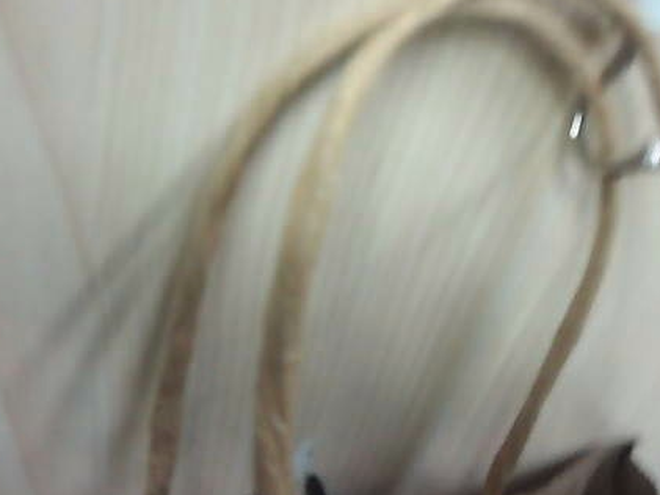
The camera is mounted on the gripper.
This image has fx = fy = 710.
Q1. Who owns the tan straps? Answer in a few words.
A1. Can't tell from the photo.

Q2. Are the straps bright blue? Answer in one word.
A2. No

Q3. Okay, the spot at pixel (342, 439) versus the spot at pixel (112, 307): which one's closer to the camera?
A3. The spot at pixel (112, 307)

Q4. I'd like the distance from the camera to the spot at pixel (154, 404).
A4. 10.4 cm

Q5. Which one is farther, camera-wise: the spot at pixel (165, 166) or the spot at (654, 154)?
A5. The spot at (654, 154)

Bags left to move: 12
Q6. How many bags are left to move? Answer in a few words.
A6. 12 bags

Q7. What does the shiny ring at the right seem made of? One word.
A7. Metal

